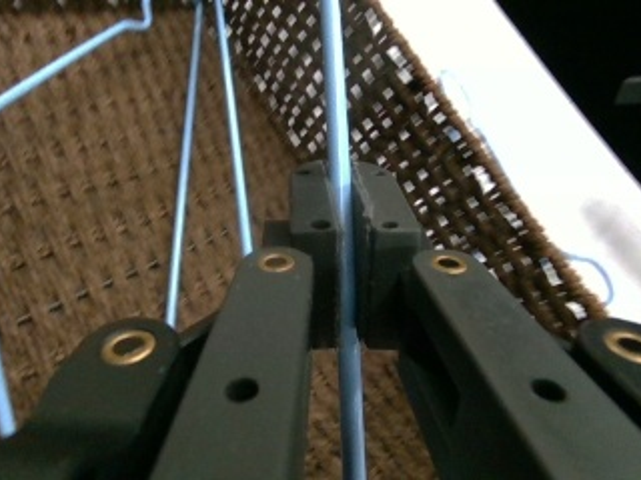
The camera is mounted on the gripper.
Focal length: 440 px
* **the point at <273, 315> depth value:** 66 mm
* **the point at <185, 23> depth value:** 311 mm
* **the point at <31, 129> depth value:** 222 mm
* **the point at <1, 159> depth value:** 208 mm
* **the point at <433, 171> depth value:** 228 mm
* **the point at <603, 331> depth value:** 66 mm
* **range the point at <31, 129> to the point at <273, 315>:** 223 mm
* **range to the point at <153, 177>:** 245 mm
